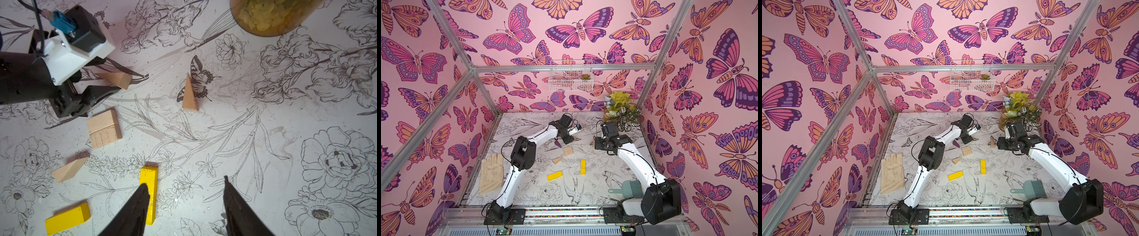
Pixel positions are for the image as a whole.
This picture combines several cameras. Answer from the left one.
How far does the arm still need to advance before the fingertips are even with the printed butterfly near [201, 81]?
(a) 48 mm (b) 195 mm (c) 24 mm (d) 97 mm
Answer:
(b)
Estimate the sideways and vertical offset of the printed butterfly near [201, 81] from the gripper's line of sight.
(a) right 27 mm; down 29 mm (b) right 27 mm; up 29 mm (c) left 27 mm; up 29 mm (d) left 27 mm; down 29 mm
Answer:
(b)
